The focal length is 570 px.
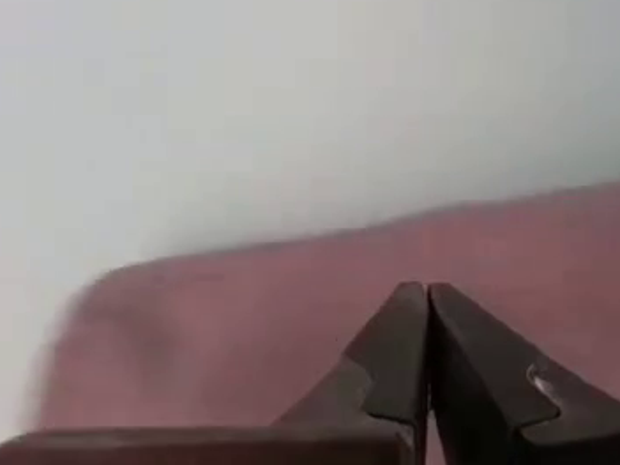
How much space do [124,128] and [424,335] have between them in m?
0.14

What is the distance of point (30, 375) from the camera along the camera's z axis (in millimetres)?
199

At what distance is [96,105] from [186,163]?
0.04 metres

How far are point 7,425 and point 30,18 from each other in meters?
0.14

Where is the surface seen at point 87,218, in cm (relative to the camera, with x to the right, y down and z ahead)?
(-7.3, -0.5, 19.7)

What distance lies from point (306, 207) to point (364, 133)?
2.9 cm

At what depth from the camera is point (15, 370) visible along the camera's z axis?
7.93 inches

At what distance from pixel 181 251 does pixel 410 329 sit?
0.384 ft

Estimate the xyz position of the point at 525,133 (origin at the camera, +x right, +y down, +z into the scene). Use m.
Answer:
(0.062, -0.029, 0.159)

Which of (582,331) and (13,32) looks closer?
(582,331)

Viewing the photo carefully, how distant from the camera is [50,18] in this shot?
20.1 centimetres

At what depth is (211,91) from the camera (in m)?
0.18

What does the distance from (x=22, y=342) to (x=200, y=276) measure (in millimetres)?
70

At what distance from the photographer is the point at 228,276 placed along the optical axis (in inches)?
6.95

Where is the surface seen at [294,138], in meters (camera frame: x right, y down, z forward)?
(-0.005, -0.029, 0.178)

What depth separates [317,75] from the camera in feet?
0.58

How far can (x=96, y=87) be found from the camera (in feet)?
0.65

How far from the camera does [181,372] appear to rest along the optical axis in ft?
0.57

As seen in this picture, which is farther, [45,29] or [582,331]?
[45,29]

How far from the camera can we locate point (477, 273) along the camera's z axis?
6.23 inches
